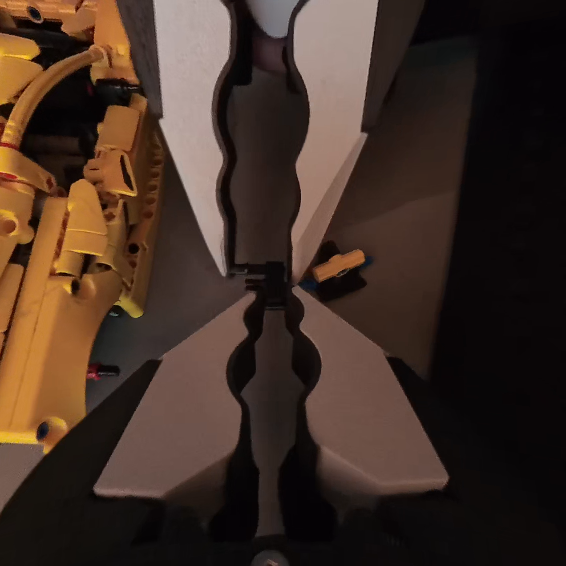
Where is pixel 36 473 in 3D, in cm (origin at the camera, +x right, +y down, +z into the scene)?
(-4.6, 3.6, 6.2)

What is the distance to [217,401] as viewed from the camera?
0.079 metres

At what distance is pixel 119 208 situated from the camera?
0.143 meters

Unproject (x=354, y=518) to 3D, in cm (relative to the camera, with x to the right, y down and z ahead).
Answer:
(1.2, 3.9, 5.5)

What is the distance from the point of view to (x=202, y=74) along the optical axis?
0.419 ft

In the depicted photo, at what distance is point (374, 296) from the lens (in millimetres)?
177

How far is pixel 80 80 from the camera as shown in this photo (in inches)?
6.56

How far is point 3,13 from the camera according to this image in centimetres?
18.7

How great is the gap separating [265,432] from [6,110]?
0.155 meters

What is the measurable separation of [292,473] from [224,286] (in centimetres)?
9.1

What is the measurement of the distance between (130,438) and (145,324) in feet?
0.337

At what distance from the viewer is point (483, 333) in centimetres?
15.4

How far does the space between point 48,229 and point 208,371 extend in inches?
3.43

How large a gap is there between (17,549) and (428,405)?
3.18 inches

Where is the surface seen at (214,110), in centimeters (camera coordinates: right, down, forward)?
(-2.4, -5.8, 13.1)

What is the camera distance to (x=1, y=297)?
0.377 feet

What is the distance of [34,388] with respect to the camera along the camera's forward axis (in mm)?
106
